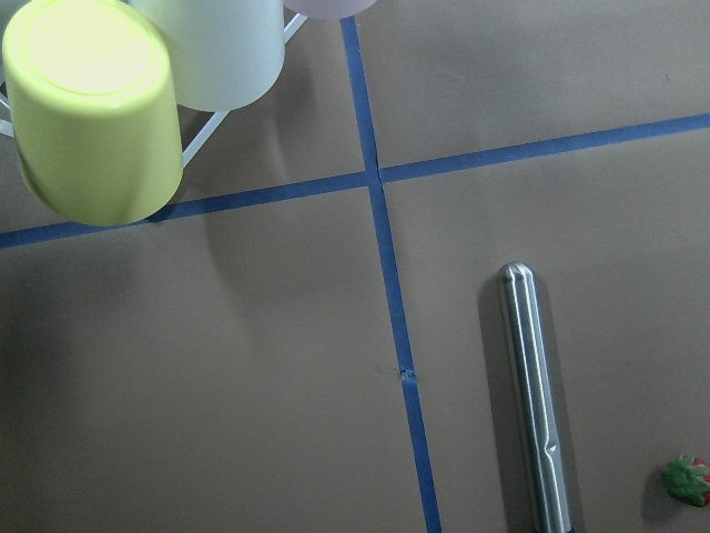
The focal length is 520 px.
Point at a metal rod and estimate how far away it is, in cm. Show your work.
Pixel: (516, 278)
Edge pixels: (520, 400), (552, 395)
Size in the image = √((552 − 520)² + (400 − 395)²) = 32 px
Real size ≈ 2.0 cm
Depth = focal length × real size ÷ size in the image = 520 × 2.0 ÷ 32 = 32.5 cm
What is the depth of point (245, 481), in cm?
34.2
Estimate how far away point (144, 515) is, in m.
0.342
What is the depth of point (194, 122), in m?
0.337
